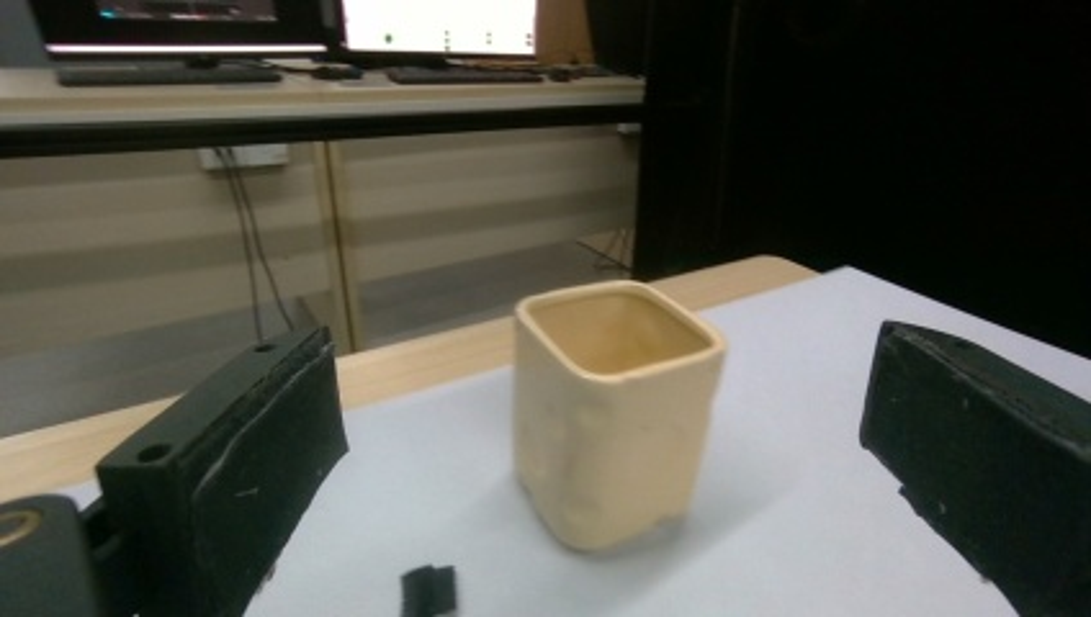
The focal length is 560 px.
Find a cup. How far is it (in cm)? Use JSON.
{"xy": [618, 412], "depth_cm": 23.1}
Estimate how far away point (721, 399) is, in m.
0.40
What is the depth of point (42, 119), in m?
0.78
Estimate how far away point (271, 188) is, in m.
1.28
